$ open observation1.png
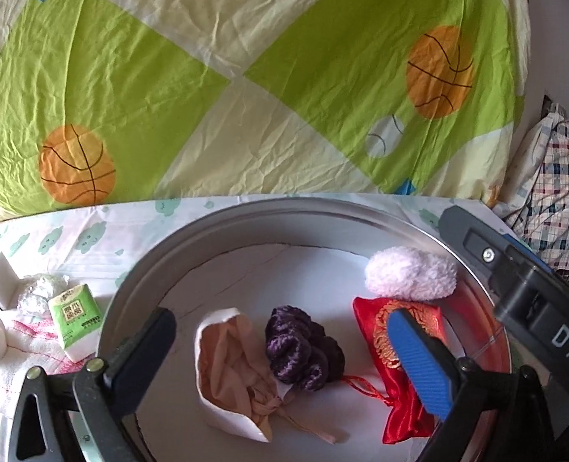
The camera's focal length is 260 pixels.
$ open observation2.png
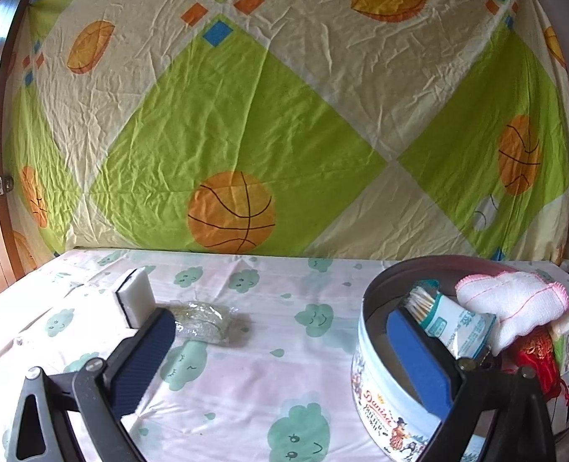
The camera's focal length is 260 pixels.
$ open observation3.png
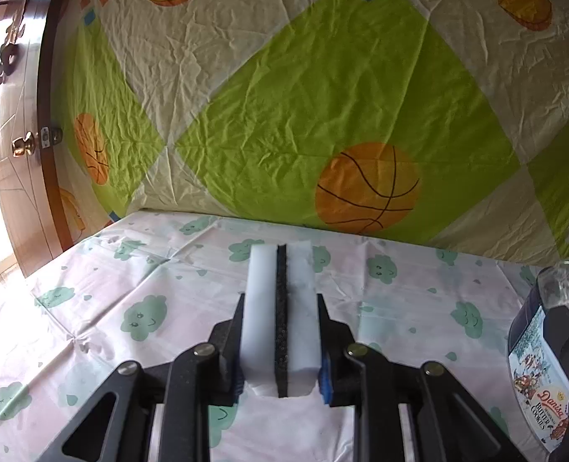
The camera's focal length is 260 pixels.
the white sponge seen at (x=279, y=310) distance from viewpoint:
89 mm
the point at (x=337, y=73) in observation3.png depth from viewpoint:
272 mm
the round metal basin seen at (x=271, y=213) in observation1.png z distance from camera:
241 mm
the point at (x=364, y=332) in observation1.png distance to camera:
176 mm
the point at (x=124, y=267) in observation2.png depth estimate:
403 mm
